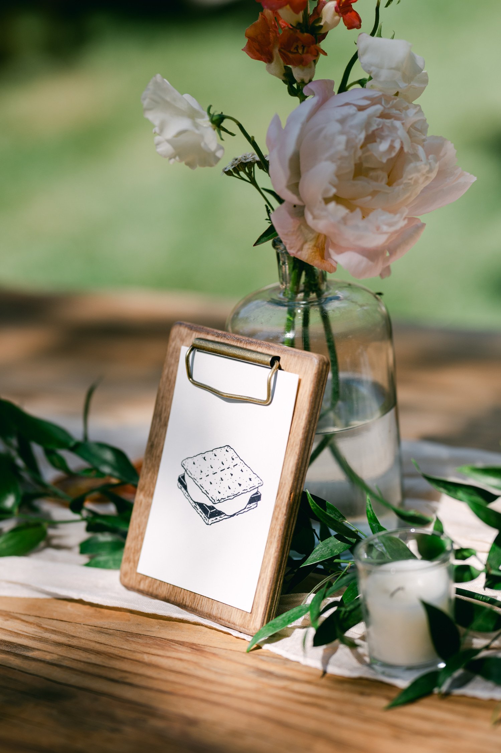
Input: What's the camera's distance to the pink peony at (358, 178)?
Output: About 55 cm
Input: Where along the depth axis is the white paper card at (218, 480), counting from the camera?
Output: About 60 cm
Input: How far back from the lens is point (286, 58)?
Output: About 57 cm
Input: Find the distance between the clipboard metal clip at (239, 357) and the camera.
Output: About 60 cm
